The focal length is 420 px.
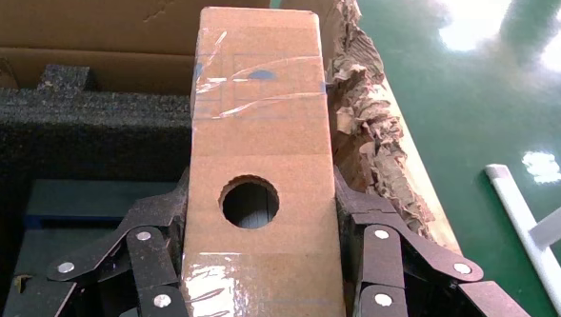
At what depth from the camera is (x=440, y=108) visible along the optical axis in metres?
1.55

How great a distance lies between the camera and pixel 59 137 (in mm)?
335

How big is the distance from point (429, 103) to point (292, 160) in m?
1.52

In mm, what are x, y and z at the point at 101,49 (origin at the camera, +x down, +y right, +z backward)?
(-102, -169, -379)

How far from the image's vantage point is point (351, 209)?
127 millimetres

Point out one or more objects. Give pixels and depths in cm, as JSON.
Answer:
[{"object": "small box", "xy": [259, 133], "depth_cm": 14.4}]

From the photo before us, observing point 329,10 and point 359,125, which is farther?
point 329,10

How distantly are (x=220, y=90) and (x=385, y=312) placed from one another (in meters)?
0.10

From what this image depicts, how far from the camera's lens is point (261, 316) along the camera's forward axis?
0.12 metres

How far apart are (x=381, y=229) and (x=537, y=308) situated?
1340 mm

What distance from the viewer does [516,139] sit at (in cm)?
154.4

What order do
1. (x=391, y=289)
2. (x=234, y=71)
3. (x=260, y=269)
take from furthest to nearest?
(x=234, y=71)
(x=260, y=269)
(x=391, y=289)

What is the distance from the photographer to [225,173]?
136 mm

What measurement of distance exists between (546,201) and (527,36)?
83.3 cm

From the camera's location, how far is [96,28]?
36.0 centimetres

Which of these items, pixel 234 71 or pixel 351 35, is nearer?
pixel 234 71

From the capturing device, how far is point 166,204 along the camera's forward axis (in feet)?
0.41

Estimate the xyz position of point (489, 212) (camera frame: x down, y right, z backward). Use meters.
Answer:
(0.170, 0.638, -1.342)
